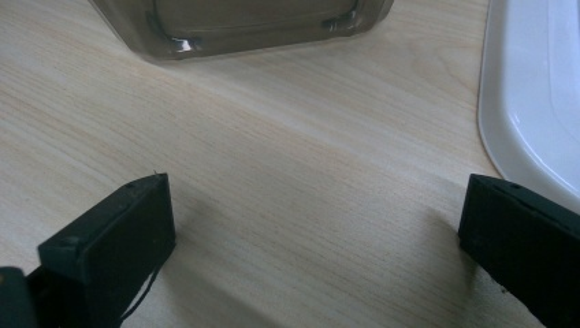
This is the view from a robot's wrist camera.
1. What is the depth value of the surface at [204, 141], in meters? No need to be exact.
~0.11 meters
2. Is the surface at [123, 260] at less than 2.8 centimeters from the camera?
nope
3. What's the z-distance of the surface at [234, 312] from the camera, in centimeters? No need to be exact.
~9 centimeters
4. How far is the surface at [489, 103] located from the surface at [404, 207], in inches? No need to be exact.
~2 inches
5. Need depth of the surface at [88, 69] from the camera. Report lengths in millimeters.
~130 millimeters
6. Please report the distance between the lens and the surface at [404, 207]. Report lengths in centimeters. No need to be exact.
~10 centimeters
